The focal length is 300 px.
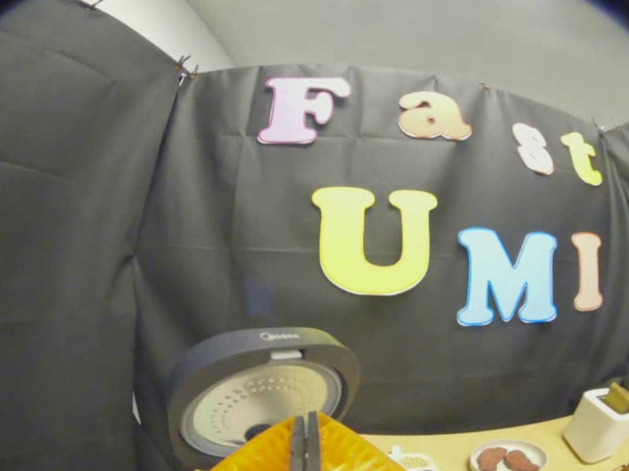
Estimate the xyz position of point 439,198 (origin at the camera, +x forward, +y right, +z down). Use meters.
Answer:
(0.848, 0.381, -0.137)

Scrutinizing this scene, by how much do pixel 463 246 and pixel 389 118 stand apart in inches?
21.46

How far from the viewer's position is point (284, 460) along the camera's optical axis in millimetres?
85

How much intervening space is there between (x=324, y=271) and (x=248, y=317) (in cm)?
25.3

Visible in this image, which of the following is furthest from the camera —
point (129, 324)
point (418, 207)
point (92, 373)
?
point (418, 207)

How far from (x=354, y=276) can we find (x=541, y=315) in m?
0.65

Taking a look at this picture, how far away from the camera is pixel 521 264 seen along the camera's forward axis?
76.8 cm

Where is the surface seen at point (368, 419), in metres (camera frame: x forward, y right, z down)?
(0.689, 0.161, 0.593)

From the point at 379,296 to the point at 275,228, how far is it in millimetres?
359

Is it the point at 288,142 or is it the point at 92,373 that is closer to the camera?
the point at 92,373

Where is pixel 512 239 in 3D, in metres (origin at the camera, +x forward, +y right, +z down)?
(0.795, 0.628, -0.007)

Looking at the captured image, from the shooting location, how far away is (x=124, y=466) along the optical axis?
1.428 ft

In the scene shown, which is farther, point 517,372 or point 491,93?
point 491,93

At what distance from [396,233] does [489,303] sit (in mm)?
373

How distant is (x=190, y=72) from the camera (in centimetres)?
103.6

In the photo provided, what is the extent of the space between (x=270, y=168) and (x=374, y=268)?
0.46 m

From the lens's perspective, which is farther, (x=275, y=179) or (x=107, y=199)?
(x=275, y=179)

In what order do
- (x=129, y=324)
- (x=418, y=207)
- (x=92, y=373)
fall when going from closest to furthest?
(x=92, y=373), (x=129, y=324), (x=418, y=207)

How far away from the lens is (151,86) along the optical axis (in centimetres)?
86.9

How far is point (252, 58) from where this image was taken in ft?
7.45

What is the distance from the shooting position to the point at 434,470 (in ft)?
1.42

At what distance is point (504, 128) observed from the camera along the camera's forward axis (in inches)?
35.34

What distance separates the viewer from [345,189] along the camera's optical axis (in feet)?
2.84
